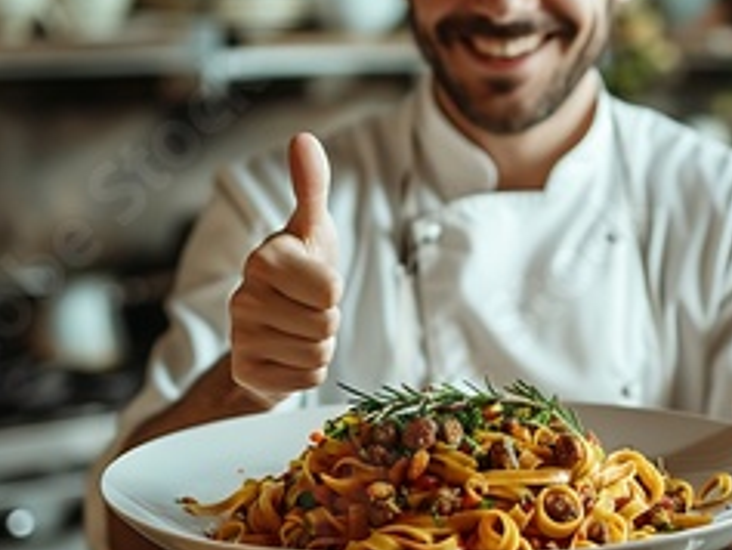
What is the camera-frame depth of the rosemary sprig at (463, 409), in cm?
158.7
